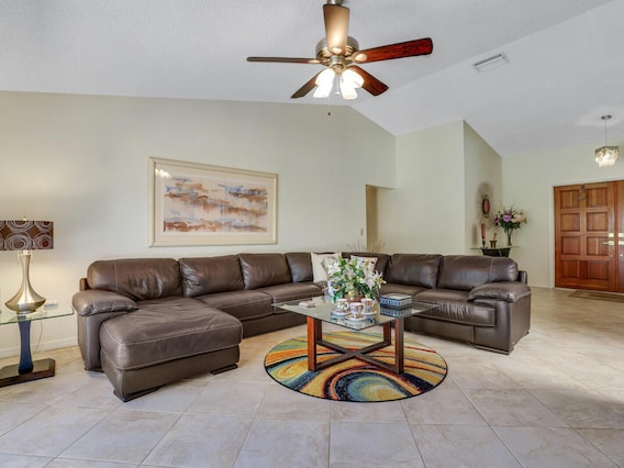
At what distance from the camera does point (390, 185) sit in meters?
6.40

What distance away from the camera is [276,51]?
2.99 metres

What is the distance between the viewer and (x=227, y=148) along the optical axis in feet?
14.3

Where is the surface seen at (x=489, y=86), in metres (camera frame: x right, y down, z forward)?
(2.40, -2.01, 4.61)

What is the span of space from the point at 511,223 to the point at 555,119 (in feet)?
6.43

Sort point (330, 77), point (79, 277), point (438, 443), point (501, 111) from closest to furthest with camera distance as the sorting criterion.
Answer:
point (438, 443) → point (330, 77) → point (79, 277) → point (501, 111)

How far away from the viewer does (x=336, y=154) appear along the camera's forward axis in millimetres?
5550

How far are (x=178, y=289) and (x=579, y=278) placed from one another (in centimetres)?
695

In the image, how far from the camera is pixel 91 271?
10.2ft

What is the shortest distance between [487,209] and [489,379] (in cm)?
439

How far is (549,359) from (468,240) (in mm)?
2862

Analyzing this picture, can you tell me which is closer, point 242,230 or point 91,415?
point 91,415

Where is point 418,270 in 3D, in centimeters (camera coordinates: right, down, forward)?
(132, 46, 423)

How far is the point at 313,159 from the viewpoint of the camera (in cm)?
528

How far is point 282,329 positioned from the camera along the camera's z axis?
3.84 meters

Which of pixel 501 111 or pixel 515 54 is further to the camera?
pixel 501 111

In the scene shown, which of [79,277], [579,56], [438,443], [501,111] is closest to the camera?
[438,443]

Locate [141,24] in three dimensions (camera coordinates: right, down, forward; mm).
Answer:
(-1207, -1476, 2319)

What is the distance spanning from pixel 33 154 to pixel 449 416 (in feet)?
13.3

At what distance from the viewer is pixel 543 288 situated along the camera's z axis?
21.5 ft

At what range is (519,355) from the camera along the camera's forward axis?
3061 millimetres

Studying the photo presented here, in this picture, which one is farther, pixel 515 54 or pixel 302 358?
pixel 515 54

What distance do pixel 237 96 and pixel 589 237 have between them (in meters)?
6.54
